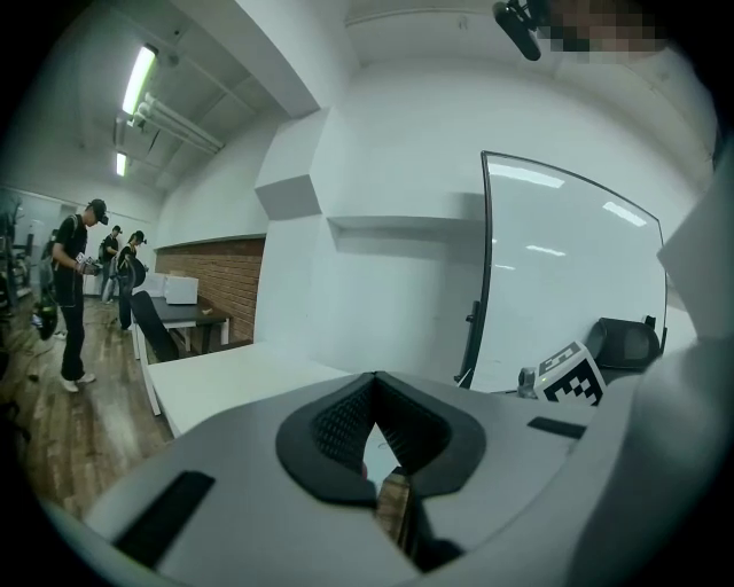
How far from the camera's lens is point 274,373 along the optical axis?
1.948 ft

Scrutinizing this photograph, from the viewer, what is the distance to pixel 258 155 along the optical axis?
3.751ft

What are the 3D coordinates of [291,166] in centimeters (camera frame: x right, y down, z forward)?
(-37.7, -60.9, 70.2)

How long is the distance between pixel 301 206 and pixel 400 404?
0.95m

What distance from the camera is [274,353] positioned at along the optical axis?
762 mm

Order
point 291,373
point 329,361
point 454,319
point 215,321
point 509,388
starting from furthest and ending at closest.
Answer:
1. point 215,321
2. point 329,361
3. point 454,319
4. point 291,373
5. point 509,388

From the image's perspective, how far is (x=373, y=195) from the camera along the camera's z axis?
29.78 inches

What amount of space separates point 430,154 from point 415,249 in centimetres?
48.4

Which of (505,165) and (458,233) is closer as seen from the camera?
(505,165)

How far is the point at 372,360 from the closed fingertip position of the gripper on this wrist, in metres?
0.83

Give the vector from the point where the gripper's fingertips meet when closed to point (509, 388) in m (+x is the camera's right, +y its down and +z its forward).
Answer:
(0.452, 0.267, 0.315)

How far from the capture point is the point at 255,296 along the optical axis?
3.941ft

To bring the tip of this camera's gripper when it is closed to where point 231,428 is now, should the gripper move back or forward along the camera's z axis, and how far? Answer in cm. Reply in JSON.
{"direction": "back", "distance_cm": 6.6}

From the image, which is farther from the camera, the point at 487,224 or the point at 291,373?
the point at 291,373

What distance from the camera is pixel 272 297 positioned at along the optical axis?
0.88m

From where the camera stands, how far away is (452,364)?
759mm

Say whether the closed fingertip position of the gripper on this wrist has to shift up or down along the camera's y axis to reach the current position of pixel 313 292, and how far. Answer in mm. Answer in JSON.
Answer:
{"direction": "up", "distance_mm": 40}

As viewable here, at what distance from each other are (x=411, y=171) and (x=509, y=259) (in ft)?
1.91

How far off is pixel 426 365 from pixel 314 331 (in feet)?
1.92

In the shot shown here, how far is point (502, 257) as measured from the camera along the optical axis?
462 mm

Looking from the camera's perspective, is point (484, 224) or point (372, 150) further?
point (372, 150)

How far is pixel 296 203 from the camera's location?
2.621 feet

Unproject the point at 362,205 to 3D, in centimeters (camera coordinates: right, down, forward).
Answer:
(-2.7, -40.1, 76.9)

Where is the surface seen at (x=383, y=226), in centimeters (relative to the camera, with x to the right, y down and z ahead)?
(7.8, -33.3, 86.5)

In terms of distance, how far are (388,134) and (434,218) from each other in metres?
0.58

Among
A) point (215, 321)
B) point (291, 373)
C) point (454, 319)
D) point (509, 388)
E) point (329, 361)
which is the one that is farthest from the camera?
point (215, 321)

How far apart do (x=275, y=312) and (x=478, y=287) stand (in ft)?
3.42
